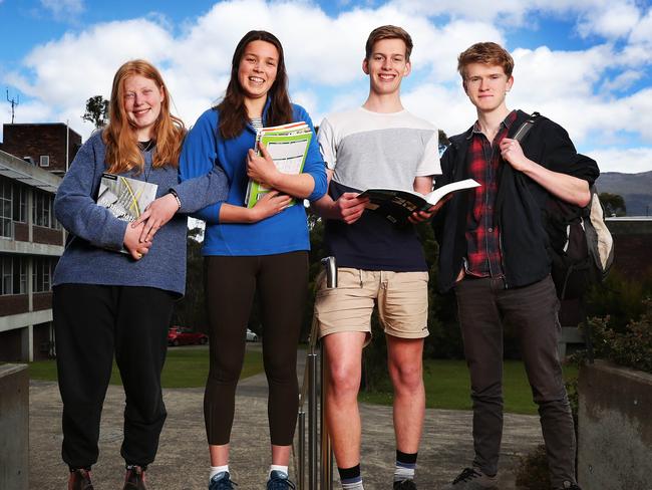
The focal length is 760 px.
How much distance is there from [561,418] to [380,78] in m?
1.66

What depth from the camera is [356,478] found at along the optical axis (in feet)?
10.5

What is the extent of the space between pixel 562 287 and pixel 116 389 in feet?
33.3

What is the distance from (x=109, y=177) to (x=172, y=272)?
46 centimetres

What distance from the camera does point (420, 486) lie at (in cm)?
445

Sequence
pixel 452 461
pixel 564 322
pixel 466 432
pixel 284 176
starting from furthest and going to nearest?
pixel 564 322 > pixel 466 432 > pixel 452 461 > pixel 284 176

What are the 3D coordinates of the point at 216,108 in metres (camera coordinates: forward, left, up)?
(3.18, 0.46, 0.57)

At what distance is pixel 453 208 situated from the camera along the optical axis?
137 inches

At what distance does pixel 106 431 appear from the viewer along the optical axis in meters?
6.77

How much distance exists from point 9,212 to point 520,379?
20.7 m

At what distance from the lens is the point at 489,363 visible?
3.42 metres

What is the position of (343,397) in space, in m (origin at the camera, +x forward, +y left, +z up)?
(3.22, -0.07, -0.64)

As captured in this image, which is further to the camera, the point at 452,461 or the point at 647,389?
the point at 452,461

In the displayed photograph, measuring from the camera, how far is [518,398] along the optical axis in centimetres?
1734

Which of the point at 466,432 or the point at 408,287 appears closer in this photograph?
the point at 408,287

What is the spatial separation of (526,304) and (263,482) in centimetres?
215

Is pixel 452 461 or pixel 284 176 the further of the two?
pixel 452 461

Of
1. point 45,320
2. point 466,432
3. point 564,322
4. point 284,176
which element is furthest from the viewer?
point 45,320

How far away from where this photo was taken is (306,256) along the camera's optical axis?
312 cm

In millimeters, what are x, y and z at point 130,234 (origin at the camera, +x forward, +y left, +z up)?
(2980, 765, 41)

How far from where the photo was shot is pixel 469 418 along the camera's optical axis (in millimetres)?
9578

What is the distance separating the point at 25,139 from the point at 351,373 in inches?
1615

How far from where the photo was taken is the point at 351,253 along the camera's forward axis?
128 inches
